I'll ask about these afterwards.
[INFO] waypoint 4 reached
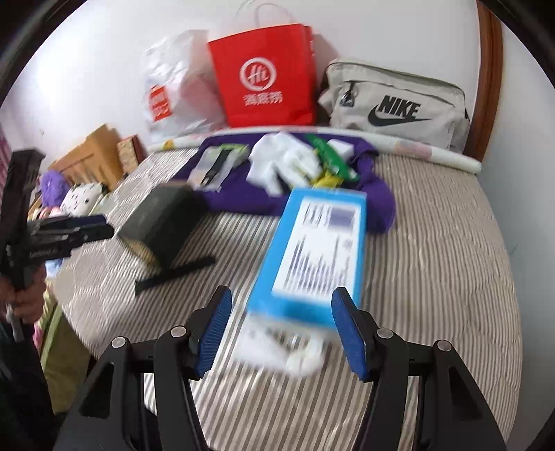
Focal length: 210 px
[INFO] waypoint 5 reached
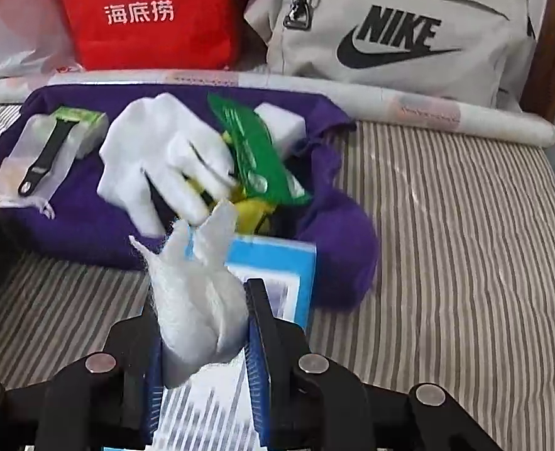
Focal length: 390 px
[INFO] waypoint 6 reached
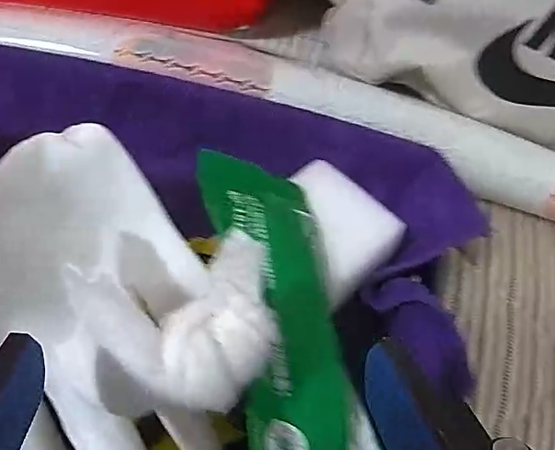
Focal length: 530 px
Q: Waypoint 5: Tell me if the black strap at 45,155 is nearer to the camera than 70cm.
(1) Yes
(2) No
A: 1
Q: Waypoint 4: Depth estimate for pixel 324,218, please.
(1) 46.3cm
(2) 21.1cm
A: 2
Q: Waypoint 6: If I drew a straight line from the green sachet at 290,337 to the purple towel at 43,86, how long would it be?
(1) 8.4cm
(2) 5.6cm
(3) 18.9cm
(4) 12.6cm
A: 3
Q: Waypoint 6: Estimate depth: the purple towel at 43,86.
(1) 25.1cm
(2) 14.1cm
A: 1
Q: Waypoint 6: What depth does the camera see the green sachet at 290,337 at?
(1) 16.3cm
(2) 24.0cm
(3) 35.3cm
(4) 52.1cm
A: 1
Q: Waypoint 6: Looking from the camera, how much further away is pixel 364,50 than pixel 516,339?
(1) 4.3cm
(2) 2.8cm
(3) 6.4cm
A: 1
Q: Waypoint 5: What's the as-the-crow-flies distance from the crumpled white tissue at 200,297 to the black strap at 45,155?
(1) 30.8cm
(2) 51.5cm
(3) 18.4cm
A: 1
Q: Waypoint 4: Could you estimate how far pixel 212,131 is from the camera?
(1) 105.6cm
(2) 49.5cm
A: 2
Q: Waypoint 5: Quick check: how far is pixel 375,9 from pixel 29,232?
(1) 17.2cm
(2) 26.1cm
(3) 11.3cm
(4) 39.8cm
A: 4
